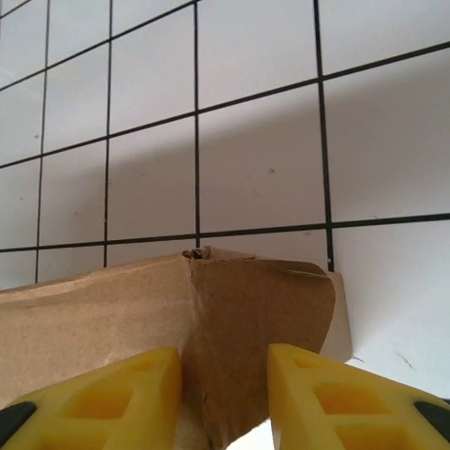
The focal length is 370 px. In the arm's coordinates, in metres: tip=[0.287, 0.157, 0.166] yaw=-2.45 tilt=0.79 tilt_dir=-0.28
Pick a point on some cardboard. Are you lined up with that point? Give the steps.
Cardboard: pixel (216, 304)
Where the gripper would land if lowered vertically: (222, 365)
Error right in the image ≈ -0.001 m
Error up in the image ≈ 0.015 m
Image right, in the arm's axes = (cos(yaw), sin(yaw)) = (cos(-2.45), sin(-2.45)) = (-0.770, -0.638)
Image up, in the arm's axes = (-sin(yaw), cos(yaw)) = (0.638, -0.770)
Move = error right × image right + error up × image up = -0.001 × (-0.770, -0.638) + 0.015 × (0.638, -0.770) = (0.010, -0.011) m
Target = tip + move = (0.287, 0.157) + (0.010, -0.011) = (0.297, 0.146) m
Length of the move = √(0.010² + (-0.011)²) = 0.015 m
Lined up (within 0.02 m)? 0.015 < 0.02, so yes
